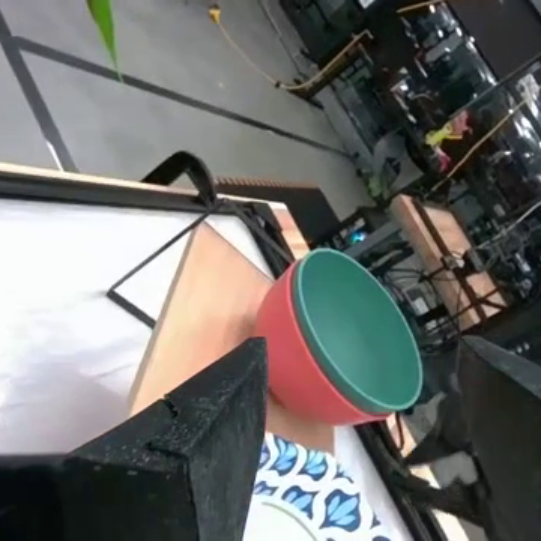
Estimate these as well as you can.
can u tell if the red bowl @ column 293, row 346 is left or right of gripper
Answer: left
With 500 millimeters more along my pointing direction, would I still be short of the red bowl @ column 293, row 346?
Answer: no
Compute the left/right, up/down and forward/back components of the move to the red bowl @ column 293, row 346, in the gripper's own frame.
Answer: left by 30 millimeters, down by 112 millimeters, forward by 216 millimeters
